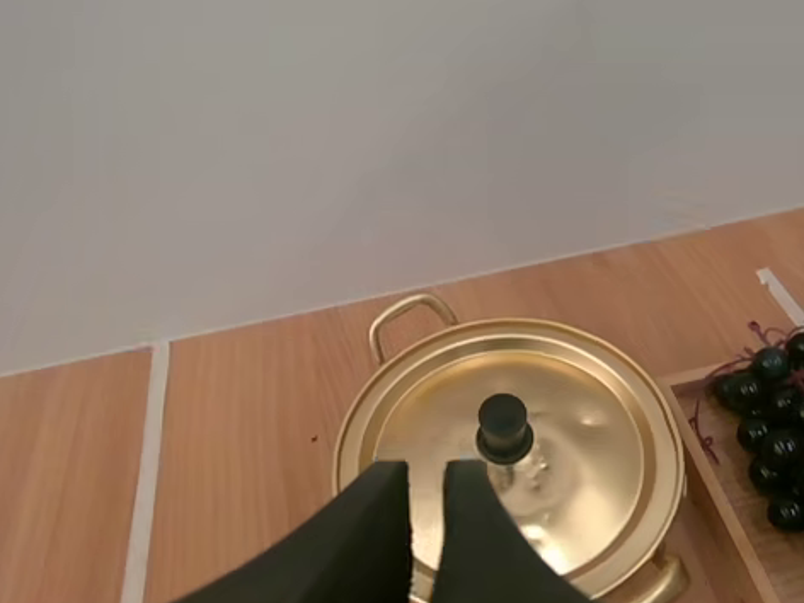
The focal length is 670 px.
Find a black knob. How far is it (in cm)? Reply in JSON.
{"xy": [505, 436], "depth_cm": 30.3}
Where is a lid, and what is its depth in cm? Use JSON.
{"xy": [573, 389], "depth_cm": 35.2}
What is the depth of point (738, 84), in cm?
44.8
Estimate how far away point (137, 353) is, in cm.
48.5
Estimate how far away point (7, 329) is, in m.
0.449
